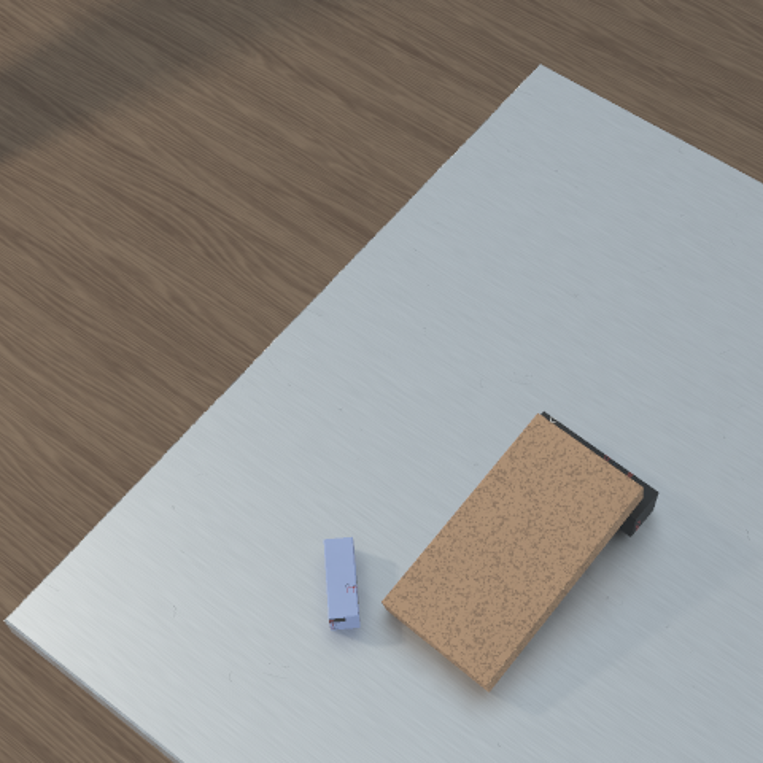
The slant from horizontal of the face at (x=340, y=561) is 0°.
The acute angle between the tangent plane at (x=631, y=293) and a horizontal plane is 0°.
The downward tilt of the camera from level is 59°.
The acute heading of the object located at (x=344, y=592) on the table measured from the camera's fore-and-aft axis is 1°.
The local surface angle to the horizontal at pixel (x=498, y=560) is 11°.
